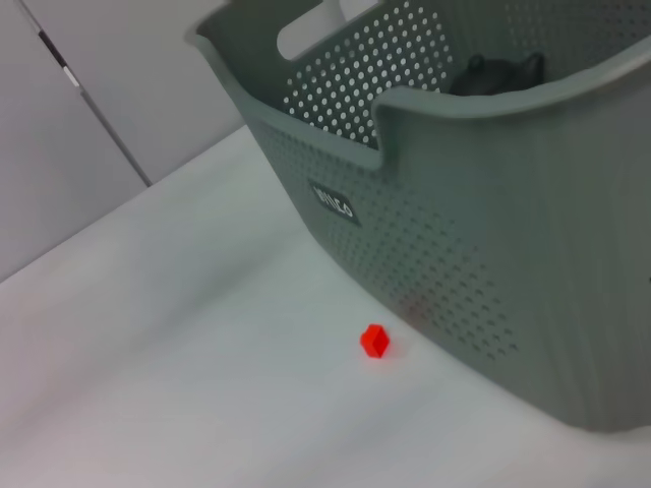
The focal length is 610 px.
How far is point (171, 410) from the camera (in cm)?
44.1
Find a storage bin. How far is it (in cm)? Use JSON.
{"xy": [489, 216], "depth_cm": 22.2}
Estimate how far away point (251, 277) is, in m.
0.523
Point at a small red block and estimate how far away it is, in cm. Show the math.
Position in the image: (373, 340)
Endpoints: (366, 352), (384, 330)
Size in the image = √((384 - 366)² + (352 - 330)²) = 28 px
True size ≈ 1.8 cm
Distance from the camera = focal length × true size / size in the image = 610 × 1.8 / 28 = 39.2 cm
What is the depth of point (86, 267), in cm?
66.2
